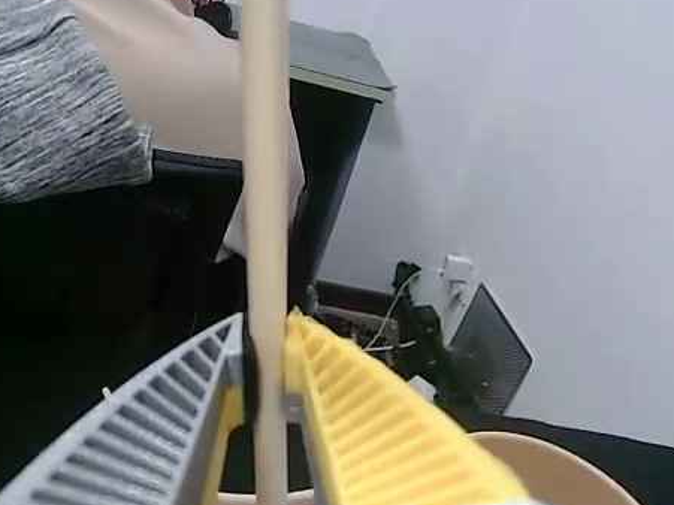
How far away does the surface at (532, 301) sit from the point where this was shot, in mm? 1411 mm
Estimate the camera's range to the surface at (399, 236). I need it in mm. 1939 mm
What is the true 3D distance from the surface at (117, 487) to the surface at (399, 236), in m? 1.867 m
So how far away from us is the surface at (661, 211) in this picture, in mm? 1099 mm
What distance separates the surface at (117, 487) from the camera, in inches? 3.3 in
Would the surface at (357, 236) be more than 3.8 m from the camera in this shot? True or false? false
